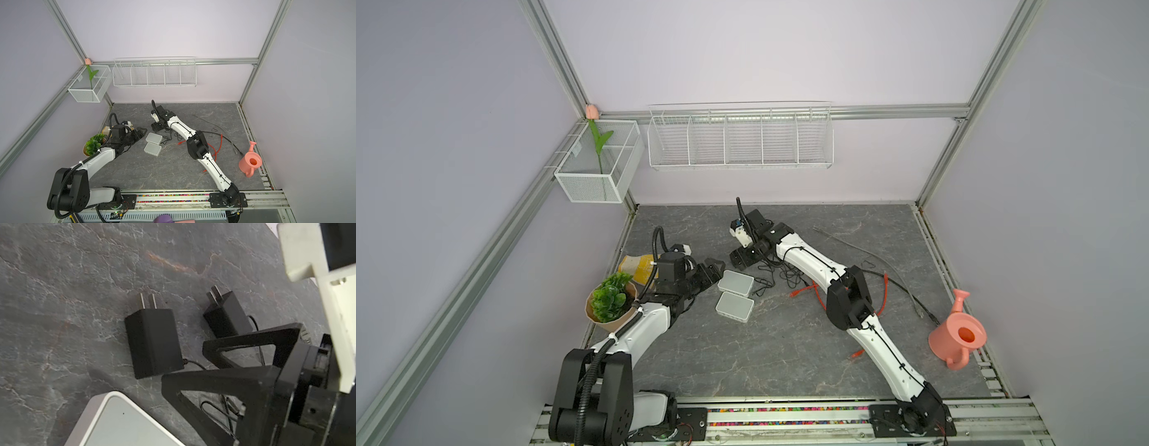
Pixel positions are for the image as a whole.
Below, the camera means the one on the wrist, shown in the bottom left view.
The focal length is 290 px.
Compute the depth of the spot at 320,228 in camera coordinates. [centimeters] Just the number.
13.7
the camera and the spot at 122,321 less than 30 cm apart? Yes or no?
Yes
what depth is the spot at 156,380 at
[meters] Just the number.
0.248
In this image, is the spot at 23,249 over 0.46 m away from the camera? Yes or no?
No
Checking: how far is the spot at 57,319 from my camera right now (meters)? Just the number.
0.198
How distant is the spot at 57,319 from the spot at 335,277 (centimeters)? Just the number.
16.7
